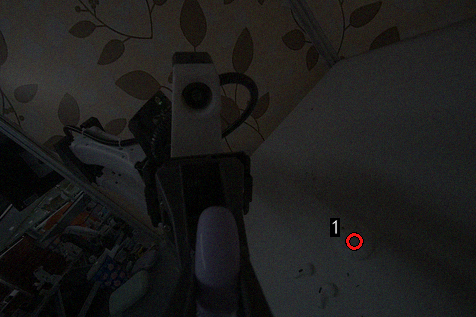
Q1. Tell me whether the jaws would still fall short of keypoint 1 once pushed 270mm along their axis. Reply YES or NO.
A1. NO

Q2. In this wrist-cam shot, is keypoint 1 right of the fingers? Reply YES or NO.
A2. YES

